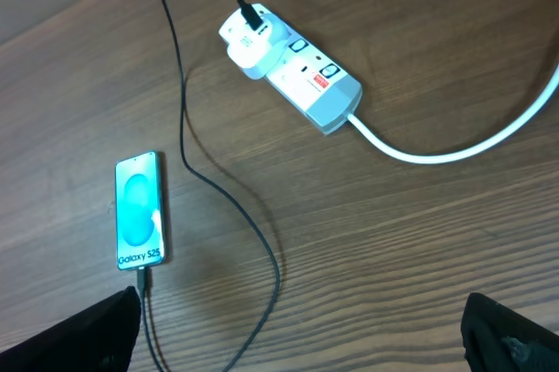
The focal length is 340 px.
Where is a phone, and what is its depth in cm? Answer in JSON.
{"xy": [140, 218], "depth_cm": 41.7}
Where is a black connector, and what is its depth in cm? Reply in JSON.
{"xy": [253, 19], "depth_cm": 35.9}
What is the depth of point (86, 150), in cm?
48.2
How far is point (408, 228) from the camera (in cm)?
33.2
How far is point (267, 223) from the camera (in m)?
0.375
